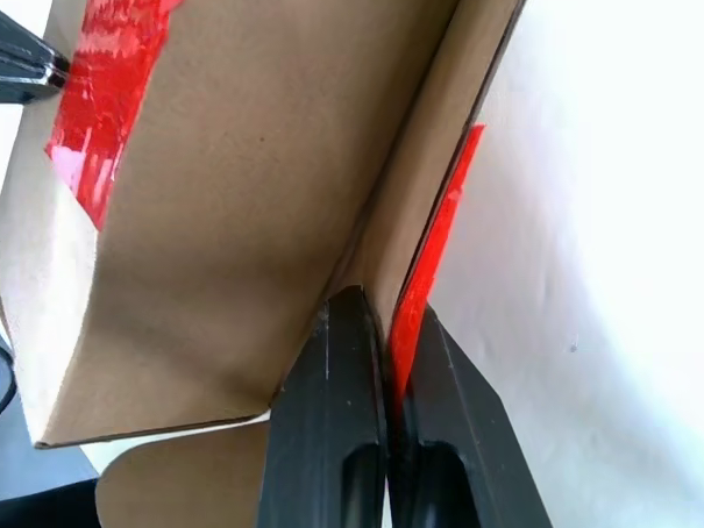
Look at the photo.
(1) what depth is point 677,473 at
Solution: The camera is 0.090 meters from point 677,473.
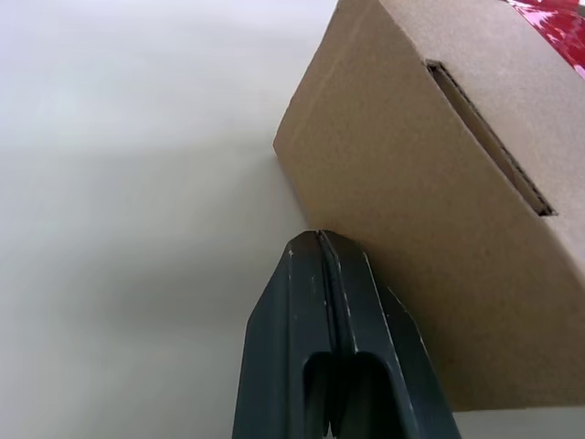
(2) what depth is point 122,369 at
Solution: The camera is 0.076 meters from point 122,369.
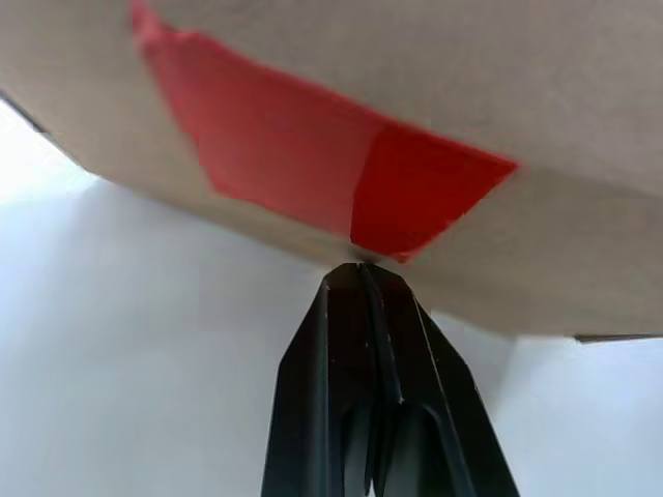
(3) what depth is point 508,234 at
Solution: The camera is 0.064 meters from point 508,234.
